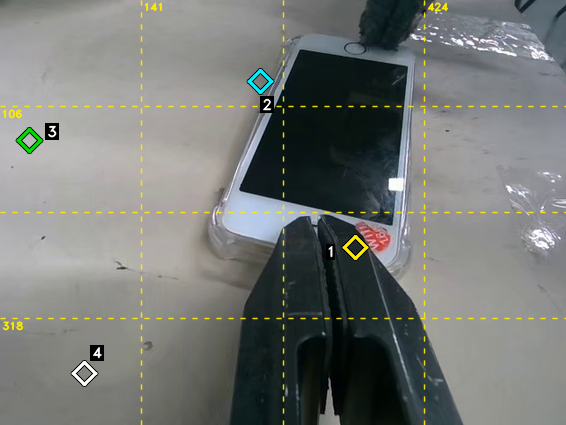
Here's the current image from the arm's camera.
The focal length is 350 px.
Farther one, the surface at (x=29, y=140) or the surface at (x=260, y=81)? surface at (x=260, y=81)
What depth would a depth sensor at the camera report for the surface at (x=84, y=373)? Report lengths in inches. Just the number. 3.3
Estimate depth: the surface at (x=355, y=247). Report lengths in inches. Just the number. 3.1
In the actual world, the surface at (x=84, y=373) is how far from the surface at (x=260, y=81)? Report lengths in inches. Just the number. 5.3
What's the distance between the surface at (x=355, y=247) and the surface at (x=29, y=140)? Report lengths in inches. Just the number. 5.0
